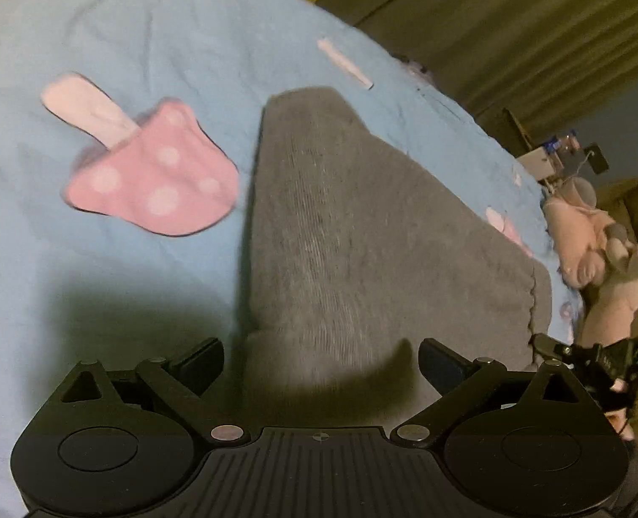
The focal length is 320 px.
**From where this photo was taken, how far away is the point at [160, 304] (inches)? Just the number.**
5.8

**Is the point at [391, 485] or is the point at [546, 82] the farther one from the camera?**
point at [546, 82]

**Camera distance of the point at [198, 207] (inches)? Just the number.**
7.1

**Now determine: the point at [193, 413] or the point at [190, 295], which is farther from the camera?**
point at [190, 295]

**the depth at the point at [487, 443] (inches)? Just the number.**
2.0

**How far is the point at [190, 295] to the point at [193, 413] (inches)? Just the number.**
4.1

